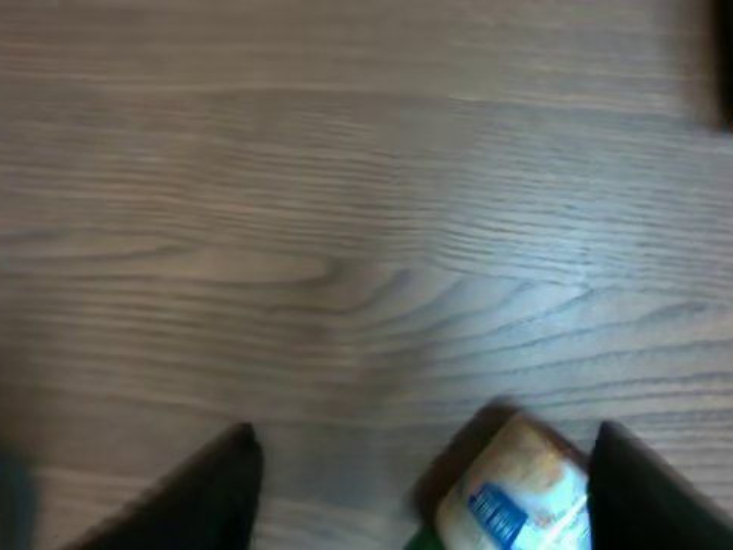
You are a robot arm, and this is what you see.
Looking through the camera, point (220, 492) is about 68 millimetres away.
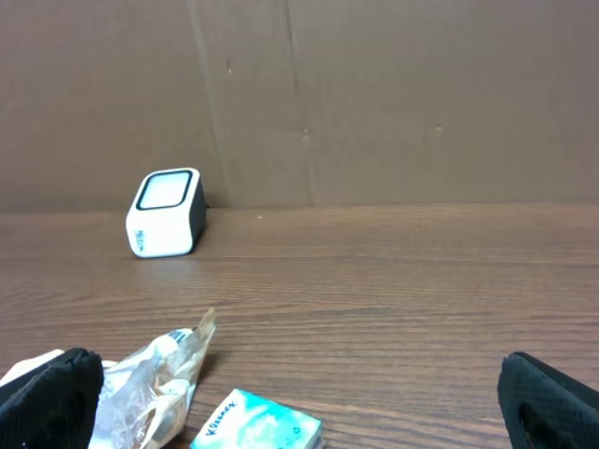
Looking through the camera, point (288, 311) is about 418 millimetres away.
